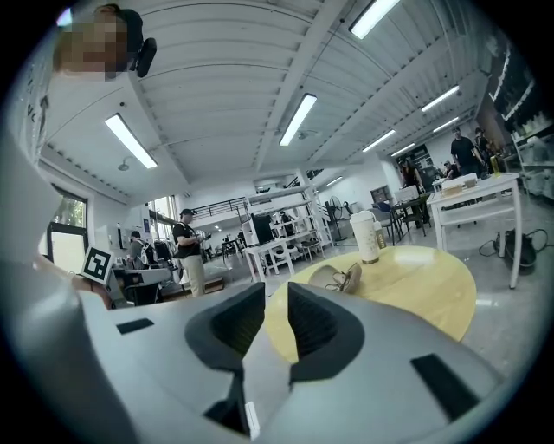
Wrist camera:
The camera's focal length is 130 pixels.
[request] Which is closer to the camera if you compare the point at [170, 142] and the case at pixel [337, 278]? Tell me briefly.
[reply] The case at pixel [337, 278] is the nearer one.
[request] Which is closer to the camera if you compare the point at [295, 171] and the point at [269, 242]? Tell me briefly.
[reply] The point at [269, 242] is the nearer one.
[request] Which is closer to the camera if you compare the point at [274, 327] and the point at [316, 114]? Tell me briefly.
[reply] The point at [274, 327] is the nearer one.
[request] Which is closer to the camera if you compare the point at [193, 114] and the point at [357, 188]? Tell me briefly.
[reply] The point at [193, 114] is the nearer one.
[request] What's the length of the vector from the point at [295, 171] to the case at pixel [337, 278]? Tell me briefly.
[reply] 408 cm
